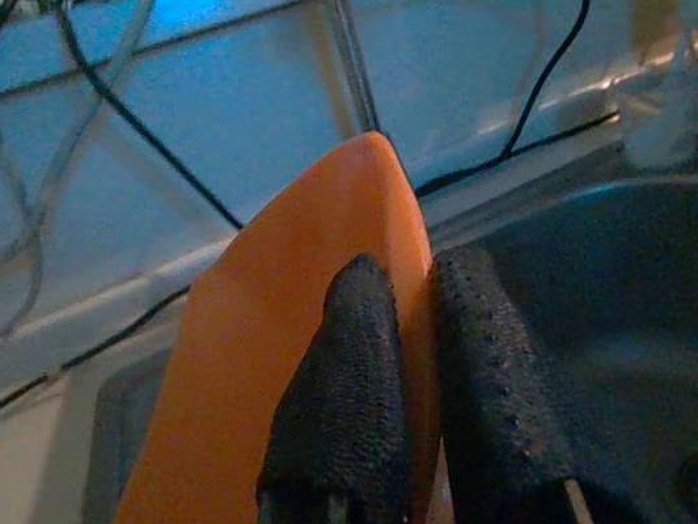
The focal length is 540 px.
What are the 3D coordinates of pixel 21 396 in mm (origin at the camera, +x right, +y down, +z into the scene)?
(-247, 101, 415)

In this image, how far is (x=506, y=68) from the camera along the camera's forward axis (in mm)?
497

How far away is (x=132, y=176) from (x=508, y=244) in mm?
303

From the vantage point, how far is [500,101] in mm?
509

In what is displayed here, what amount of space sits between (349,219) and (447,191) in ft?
1.260

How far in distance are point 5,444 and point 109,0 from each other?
303mm

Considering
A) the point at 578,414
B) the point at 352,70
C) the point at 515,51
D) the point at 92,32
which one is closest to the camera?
the point at 578,414

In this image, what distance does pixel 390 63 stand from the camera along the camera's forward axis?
0.454 meters

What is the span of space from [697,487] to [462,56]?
401 millimetres

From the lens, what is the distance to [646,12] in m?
0.520

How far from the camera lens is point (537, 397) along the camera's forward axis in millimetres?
61

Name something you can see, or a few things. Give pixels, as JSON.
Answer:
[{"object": "bowl", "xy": [273, 334]}]

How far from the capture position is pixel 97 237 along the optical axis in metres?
0.416

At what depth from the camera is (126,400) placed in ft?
1.221

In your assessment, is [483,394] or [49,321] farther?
[49,321]

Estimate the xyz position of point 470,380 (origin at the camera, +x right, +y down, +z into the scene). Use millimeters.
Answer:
(15, 15, 67)

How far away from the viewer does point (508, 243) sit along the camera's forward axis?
0.443 meters

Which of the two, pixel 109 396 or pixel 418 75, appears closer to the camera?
pixel 109 396
